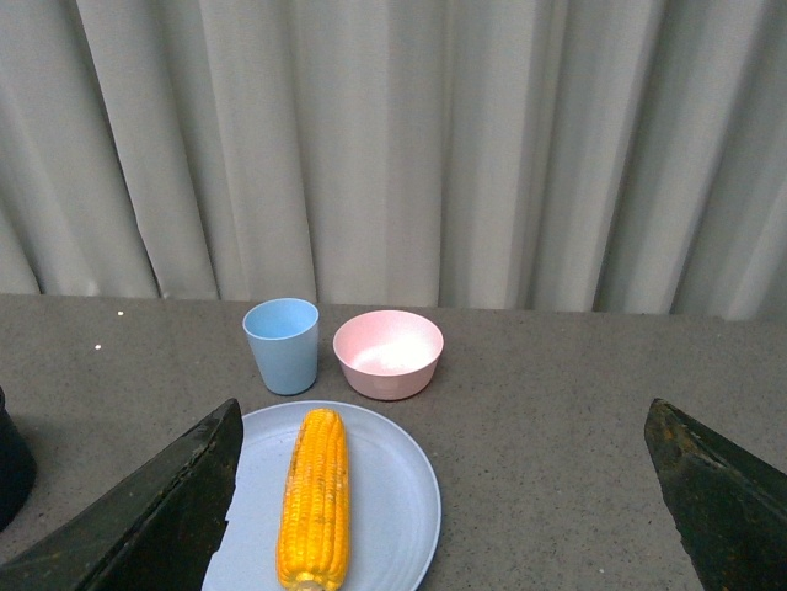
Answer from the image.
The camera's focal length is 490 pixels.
**For the TCP to reach the corn near 312,548, what translation is needed in the TCP frame?**
0.062 meters left; 0.235 meters down; 0.123 meters forward.

